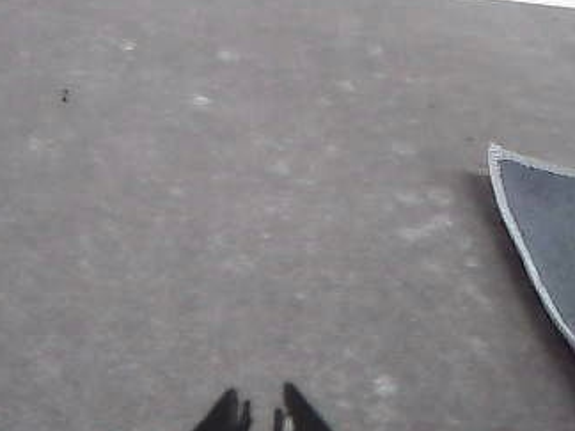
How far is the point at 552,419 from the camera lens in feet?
0.98

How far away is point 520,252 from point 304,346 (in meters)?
0.12

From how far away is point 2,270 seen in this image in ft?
1.04

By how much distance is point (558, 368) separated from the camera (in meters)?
0.32

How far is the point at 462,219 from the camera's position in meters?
0.41

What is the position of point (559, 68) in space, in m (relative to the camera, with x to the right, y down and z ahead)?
(0.205, -0.111, 0.620)

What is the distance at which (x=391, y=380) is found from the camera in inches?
11.85

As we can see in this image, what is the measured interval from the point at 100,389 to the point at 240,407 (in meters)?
0.17

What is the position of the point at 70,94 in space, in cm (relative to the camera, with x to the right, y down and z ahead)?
(-12.3, -6.8, 45.2)

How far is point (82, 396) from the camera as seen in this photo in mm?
270

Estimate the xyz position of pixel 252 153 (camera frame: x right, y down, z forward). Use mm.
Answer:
(-19, -33, 431)

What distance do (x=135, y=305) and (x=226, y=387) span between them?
0.176 ft

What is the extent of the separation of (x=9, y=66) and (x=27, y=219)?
16.0cm

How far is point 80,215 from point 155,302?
6.7 centimetres

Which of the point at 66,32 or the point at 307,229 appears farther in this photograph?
the point at 66,32

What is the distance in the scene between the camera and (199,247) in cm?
35.1

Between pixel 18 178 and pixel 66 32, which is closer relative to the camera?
pixel 18 178

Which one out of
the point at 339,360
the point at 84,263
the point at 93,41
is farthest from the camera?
the point at 93,41

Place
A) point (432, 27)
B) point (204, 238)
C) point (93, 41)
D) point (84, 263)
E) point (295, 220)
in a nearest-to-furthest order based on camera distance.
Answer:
point (84, 263) → point (204, 238) → point (295, 220) → point (93, 41) → point (432, 27)

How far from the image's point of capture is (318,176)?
1.383 ft

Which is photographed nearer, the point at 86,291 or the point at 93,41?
the point at 86,291

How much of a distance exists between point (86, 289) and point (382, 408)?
0.403 ft

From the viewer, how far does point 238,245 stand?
1.173 ft
